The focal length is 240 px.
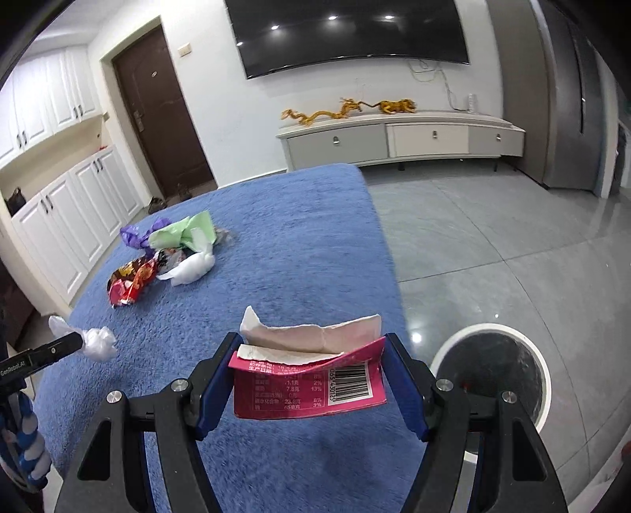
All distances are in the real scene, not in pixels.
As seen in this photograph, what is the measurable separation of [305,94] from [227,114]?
0.542 meters

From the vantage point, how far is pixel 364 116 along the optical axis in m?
1.232

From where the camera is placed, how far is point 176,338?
211 mm

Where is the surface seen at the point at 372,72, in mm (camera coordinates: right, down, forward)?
(398, -1315, 1138)

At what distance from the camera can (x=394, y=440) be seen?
11.4 centimetres

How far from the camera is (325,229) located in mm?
284

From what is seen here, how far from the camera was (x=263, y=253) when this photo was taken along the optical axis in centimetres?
27.7

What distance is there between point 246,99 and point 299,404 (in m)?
1.734

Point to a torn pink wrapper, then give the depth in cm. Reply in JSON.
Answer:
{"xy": [312, 387], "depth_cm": 9.2}

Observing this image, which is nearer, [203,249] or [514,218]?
[203,249]

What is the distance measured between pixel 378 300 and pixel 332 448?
0.120m

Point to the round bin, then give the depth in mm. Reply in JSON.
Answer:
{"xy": [493, 379], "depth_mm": 376}

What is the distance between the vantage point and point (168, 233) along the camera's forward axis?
275mm

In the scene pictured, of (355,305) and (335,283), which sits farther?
(335,283)

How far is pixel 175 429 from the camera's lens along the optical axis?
5.0 centimetres

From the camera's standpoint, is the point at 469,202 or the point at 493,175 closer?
the point at 469,202

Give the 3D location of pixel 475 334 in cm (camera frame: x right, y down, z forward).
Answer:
(28.9, 10.6, 34.6)

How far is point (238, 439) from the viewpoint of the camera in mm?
131

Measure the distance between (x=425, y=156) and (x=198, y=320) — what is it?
1.583 meters
